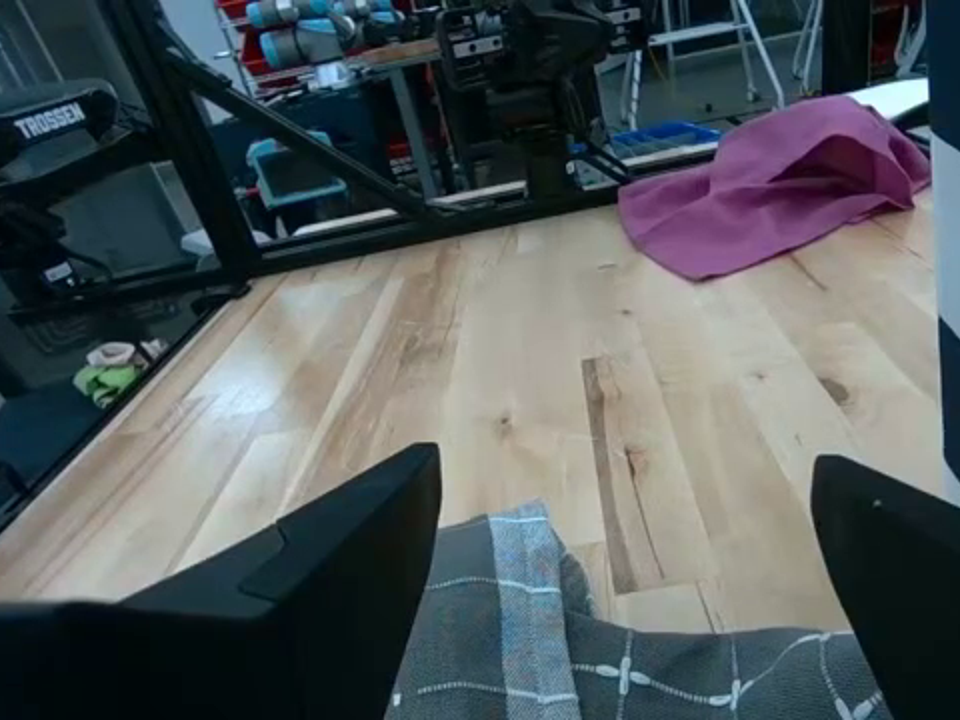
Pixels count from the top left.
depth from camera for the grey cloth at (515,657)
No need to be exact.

19 cm

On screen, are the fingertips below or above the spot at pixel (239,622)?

above

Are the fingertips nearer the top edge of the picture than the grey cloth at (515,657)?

yes

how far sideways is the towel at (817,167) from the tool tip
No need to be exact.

right by 17 cm

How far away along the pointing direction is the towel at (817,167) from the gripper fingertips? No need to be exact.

41 cm

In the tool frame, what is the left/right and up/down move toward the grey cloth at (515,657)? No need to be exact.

left by 3 cm, down by 9 cm

